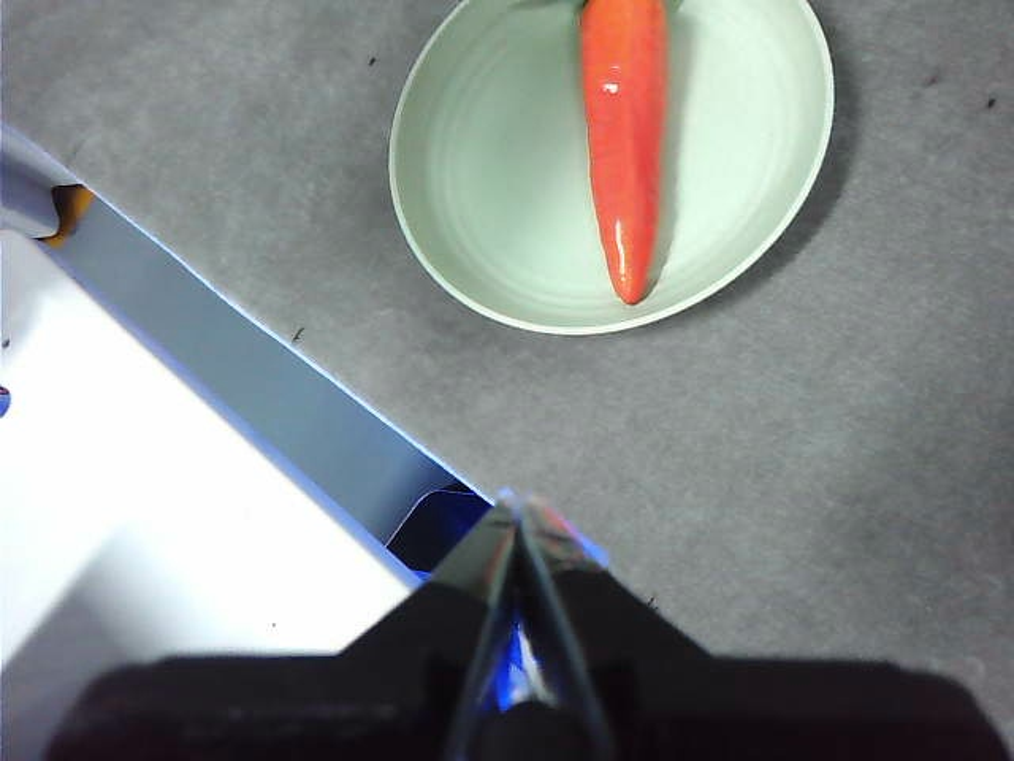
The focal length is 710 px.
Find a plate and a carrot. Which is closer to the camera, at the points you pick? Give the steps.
Plate: at (491, 191), depth ≈ 35.6 cm
Carrot: at (625, 62), depth ≈ 30.8 cm
Depths: 30.8 < 35.6
Closer to the camera: carrot
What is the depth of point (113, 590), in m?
0.376
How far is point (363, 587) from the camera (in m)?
0.333
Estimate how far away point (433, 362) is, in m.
0.346
